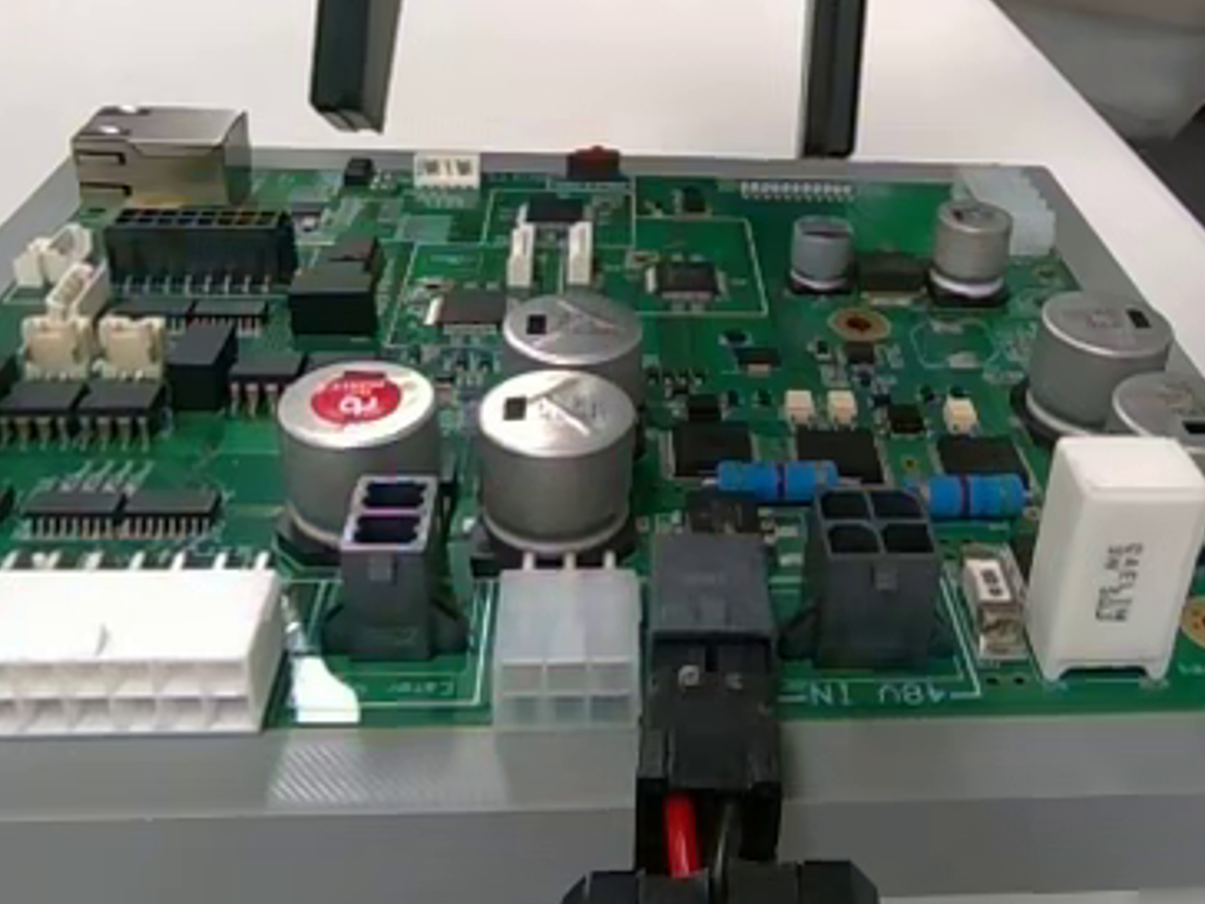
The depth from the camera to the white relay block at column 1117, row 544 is 0.13 m.
